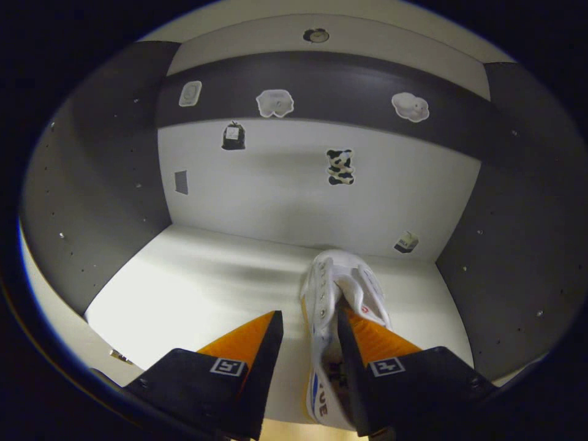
The point at (297, 154) is at a depth of 0.226 metres.
The depth offset of the point at (440, 138) relative to the point at (358, 362) is 0.104 metres.
Depth comparison of the point at (231, 90) and the point at (276, 372): the farther is the point at (231, 90).
The point at (364, 223) lies at roughly 0.257 metres from the camera.
The point at (146, 221) has a depth from the camera of 0.257 metres.
